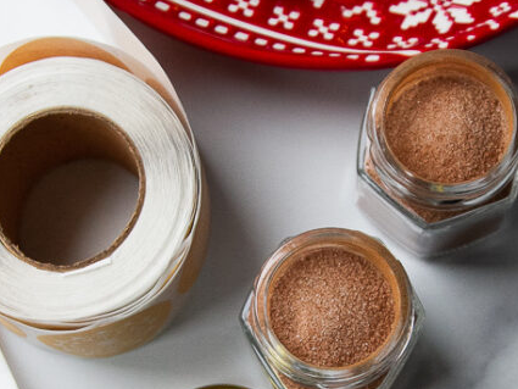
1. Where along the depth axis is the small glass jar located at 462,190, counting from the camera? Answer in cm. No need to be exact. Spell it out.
Thirty-five centimetres
